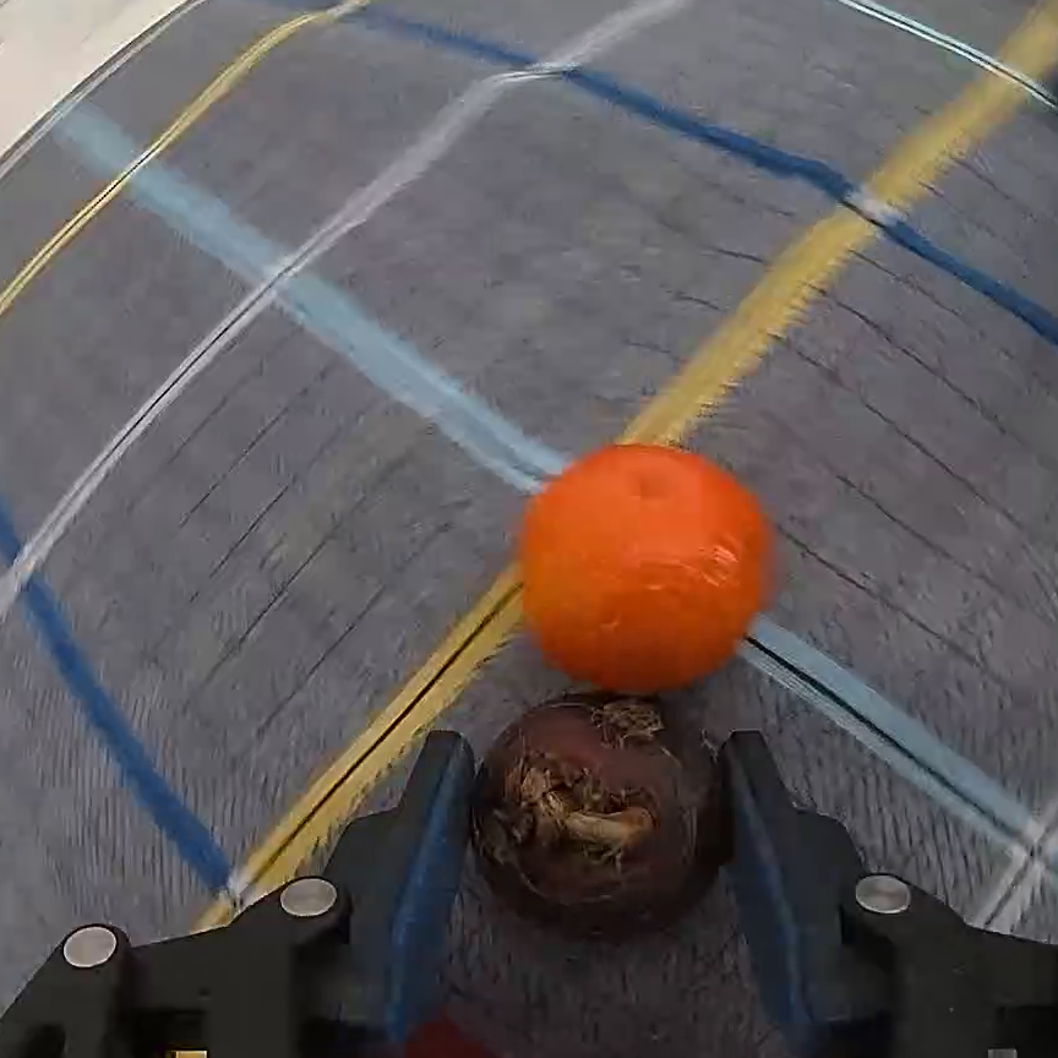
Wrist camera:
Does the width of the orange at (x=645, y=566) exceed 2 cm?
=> Yes.
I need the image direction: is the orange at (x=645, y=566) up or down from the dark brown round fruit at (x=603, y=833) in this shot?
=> up
